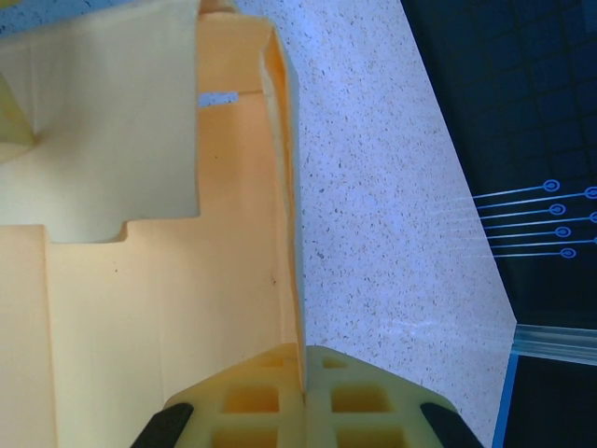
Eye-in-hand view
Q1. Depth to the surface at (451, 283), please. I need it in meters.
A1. 0.414 meters

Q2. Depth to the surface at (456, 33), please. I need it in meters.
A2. 0.399 meters

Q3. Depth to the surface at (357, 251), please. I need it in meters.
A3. 0.291 meters

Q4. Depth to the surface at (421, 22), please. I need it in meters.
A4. 0.410 meters

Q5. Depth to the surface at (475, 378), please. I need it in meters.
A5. 0.441 meters

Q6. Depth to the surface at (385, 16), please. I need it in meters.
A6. 0.359 meters

